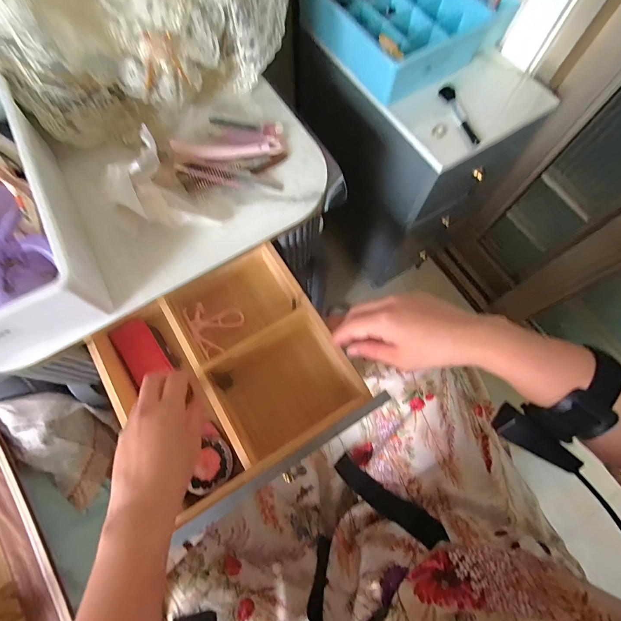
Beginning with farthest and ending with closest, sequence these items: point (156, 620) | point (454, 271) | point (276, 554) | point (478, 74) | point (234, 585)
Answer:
1. point (454, 271)
2. point (478, 74)
3. point (276, 554)
4. point (234, 585)
5. point (156, 620)

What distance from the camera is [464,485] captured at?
0.46 meters

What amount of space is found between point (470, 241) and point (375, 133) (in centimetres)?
60.3

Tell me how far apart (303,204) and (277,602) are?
500mm

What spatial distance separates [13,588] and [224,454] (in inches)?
13.47

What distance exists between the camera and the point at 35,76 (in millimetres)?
360

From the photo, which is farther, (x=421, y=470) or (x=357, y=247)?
(x=357, y=247)

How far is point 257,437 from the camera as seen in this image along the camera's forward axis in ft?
1.53

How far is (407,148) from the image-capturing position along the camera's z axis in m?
0.58

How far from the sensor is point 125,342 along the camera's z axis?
1.547 feet

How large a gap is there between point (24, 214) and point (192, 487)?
1.117ft

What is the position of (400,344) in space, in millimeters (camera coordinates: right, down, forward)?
(84, 31, 328)

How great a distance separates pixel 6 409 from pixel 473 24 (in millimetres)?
954

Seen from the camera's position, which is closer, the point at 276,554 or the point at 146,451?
the point at 146,451

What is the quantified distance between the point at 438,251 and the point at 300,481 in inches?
35.09

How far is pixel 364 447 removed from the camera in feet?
1.92

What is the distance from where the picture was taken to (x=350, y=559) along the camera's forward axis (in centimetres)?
47.3

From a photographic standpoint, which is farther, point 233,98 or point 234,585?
point 233,98

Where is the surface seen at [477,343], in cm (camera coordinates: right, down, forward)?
(14.6, 2.9, 30.7)

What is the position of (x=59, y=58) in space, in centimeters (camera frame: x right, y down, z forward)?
(-25.9, -26.1, 35.3)

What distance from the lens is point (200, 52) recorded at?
0.43m

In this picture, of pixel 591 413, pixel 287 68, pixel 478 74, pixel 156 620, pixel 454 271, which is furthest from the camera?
pixel 454 271

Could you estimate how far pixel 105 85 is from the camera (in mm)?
408
